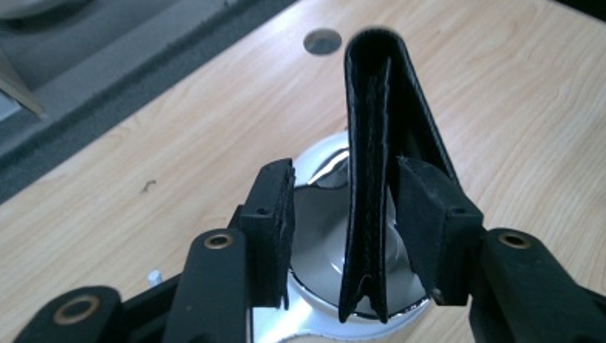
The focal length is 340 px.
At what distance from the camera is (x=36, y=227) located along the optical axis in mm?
350

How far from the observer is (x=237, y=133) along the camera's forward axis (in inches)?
14.82

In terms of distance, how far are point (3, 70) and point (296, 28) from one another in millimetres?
1269

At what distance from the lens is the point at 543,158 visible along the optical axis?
1.059 ft

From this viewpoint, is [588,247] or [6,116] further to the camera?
[6,116]

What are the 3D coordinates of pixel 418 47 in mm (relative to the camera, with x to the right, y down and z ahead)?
(142, -153, 405)

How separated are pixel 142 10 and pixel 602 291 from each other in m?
1.644

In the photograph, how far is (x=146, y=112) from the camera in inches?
15.92

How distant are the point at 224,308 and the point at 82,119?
1.363m

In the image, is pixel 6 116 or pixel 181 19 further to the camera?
pixel 181 19

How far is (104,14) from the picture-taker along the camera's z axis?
1.407 metres

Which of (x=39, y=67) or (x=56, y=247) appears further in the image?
(x=39, y=67)

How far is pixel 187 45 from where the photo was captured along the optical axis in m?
1.285

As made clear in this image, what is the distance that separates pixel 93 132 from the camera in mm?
1149

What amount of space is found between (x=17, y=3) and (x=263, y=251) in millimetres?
1301

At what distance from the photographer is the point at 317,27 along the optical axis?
44.0 cm

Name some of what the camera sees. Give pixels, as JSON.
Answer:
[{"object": "black wallet", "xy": [374, 173]}]

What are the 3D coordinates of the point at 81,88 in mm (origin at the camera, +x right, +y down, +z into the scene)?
(-811, -303, 1240)
